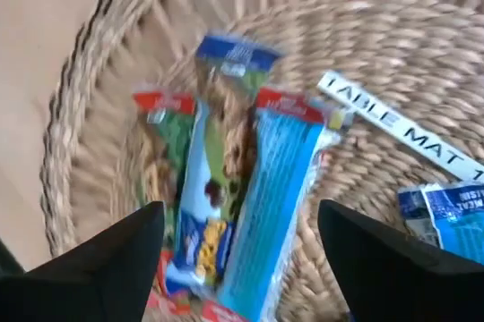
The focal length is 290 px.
Of the light blue bar at pixel (277, 197) and the red-and-green bar at pixel (163, 170), the object with the larger distance to the gripper's fingertips is the red-and-green bar.
The vertical direction in the picture that takes the light blue bar at pixel (277, 197) to the blue-topped bar at pixel (223, 126) is up.
